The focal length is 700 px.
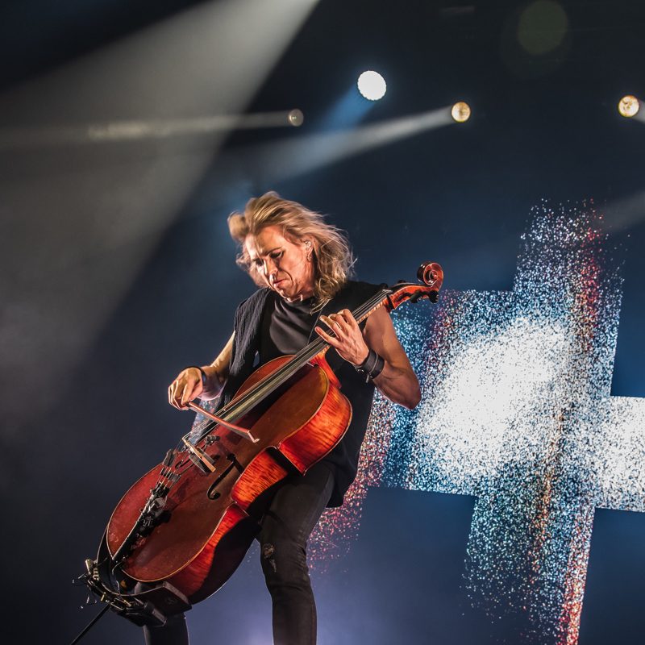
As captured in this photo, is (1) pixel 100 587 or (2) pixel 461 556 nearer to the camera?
(1) pixel 100 587

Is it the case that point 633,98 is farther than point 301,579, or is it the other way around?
point 633,98

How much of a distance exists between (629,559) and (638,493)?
0.31m

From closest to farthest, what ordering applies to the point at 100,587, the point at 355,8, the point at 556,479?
the point at 100,587 → the point at 556,479 → the point at 355,8

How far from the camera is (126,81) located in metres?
4.76

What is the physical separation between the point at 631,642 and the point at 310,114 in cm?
352

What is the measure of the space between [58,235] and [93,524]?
74.7 inches

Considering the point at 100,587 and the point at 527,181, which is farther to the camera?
the point at 527,181

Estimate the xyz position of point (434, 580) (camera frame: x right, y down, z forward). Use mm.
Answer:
(588, 1346, 3682)

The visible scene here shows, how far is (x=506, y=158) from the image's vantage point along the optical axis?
4.11 meters

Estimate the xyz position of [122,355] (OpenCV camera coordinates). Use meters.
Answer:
(-1.32, 0.22, 4.65)

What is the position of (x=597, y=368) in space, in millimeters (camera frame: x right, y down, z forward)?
(1410, 234, 3617)

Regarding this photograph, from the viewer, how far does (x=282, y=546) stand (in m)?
2.47

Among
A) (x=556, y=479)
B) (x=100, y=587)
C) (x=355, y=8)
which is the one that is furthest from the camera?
(x=355, y=8)

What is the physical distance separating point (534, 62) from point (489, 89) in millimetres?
285

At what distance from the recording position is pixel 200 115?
16.0 feet

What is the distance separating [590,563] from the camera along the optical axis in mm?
3393

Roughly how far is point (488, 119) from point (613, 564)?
99.1 inches

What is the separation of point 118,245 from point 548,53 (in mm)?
2957

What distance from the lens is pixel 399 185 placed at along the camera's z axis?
436cm

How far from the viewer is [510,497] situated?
3.61 meters

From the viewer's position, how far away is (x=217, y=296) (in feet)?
15.4

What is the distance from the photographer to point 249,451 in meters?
2.44
